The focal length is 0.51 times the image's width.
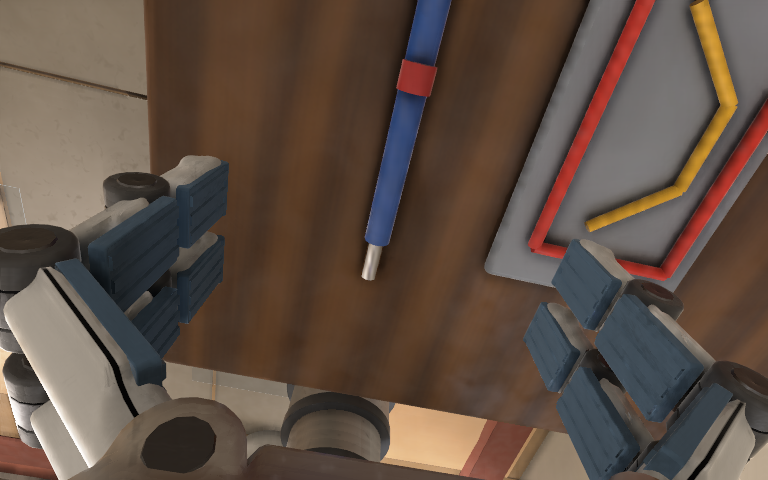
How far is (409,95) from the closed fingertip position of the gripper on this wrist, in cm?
10.4

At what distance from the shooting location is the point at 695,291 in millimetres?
281

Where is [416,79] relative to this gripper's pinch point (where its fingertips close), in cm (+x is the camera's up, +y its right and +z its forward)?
(8.6, 1.3, 5.0)

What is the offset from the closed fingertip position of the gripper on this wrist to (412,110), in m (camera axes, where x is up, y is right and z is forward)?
(0.076, 0.012, 0.065)

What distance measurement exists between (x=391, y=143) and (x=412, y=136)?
1.2 cm

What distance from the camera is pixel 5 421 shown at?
61.62 inches

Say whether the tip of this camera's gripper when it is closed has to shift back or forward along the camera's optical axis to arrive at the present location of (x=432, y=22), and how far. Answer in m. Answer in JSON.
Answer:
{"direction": "forward", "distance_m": 0.046}

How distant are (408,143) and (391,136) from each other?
0.01 meters

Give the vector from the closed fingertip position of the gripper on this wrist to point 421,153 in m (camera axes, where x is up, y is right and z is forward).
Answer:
(0.059, 0.020, 0.092)

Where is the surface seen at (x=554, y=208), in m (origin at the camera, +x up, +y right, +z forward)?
(0.018, 0.099, 0.234)

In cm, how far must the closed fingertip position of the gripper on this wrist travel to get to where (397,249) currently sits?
12.2

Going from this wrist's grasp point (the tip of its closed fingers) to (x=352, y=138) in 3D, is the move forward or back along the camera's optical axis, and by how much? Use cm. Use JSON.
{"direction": "forward", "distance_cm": 8.9}

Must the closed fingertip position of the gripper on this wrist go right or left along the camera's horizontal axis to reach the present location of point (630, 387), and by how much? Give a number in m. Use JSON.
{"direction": "right", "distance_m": 0.060}

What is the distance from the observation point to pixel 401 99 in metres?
0.21

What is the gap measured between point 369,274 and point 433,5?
0.513ft

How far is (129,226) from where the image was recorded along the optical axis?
0.09 metres

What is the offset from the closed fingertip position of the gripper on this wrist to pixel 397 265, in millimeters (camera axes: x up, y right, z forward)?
(-11, 7, 128)

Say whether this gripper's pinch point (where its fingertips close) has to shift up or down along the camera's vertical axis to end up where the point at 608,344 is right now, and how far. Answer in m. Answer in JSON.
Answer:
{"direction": "down", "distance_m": 0.023}

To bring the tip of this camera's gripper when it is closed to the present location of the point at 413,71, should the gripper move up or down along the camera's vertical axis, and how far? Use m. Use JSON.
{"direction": "up", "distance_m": 0.089}

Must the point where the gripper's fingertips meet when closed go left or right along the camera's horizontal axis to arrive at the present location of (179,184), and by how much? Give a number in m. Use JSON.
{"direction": "left", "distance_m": 0.058}
